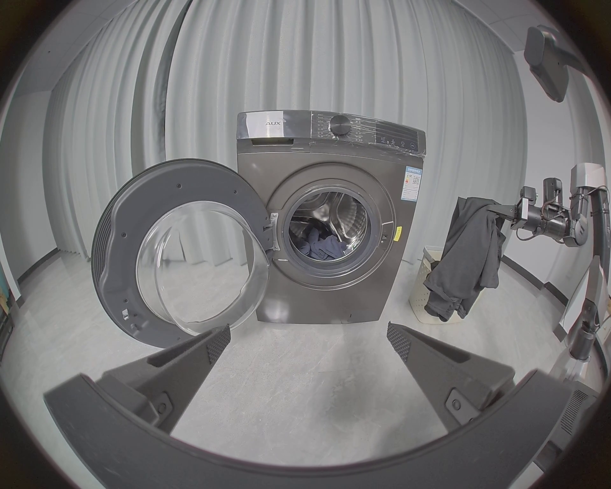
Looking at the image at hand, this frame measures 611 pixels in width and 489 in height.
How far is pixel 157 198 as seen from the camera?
220 mm

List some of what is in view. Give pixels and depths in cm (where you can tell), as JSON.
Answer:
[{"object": "garment", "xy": [467, 254]}, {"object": "basket", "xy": [420, 297], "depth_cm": 73.7}]

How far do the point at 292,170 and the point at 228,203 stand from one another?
211 mm

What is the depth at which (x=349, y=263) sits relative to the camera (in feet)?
2.00

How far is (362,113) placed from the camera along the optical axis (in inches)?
30.49

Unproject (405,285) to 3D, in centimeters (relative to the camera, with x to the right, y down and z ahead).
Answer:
(70.1, 29.6, 102.7)

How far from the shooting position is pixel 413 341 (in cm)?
6.9

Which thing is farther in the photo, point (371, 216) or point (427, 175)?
point (427, 175)

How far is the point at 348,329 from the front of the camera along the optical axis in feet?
2.38

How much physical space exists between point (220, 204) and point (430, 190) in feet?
4.25

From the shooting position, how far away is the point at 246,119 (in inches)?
15.16

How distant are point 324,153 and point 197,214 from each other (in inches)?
14.22

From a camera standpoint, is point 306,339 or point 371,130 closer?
point 371,130

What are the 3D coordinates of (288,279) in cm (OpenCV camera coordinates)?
(-6.3, 13.6, 61.6)

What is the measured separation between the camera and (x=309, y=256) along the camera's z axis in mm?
743

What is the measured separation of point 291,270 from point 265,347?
0.36 m

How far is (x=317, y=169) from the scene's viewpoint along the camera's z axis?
1.520ft

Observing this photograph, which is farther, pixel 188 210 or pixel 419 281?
pixel 419 281
